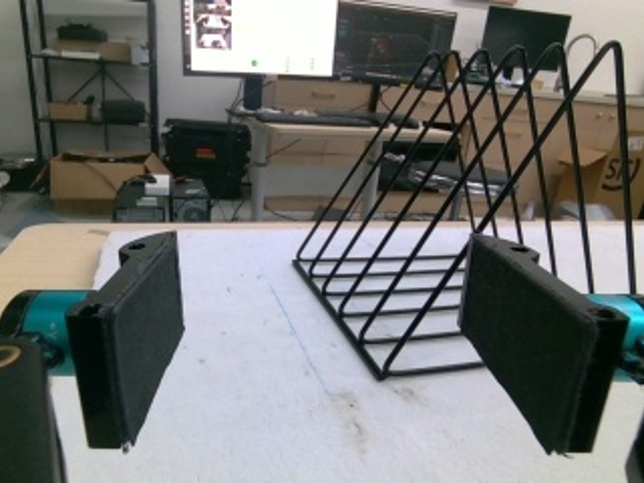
(1) Determine whether the point at <490, 312> is located at a distance greater than 13 centimetres from the camera. True or false?
Solution: False
(2) Estimate depth: the point at <278, 186>. Give it in centimeters. Roughly is fine. Write numbers in words.
Solution: Two hundred four centimetres
(3) Find the depth of the point at <208, 133>. Give it in centimeters. Roughly is fine. Write numbers in words.
Solution: Two hundred seventy centimetres
(4) Would you say the point at <113, 31> is behind the point at <347, 43>, depth-wise, from the camera's view? True or false?
Solution: True
